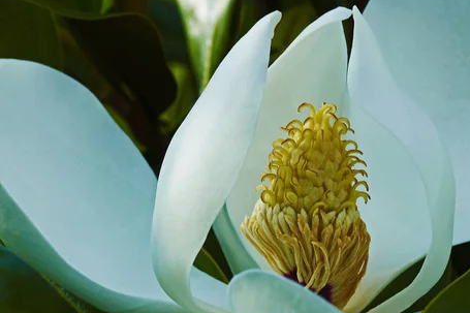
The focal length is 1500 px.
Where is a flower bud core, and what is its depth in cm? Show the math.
Location: (313, 207)
Endpoints: (309, 103), (317, 291)
Size in pixels = sqrt((317 - 309)**2 + (291 - 103)**2) = 188 px
Actual size ~ 4.7 cm
Depth = focal length * actual size / size in pixels = 1500 * 4.7 / 188 = 37.5 cm
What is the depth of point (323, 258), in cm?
37.9
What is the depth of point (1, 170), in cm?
37.0
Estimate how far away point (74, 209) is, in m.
0.381
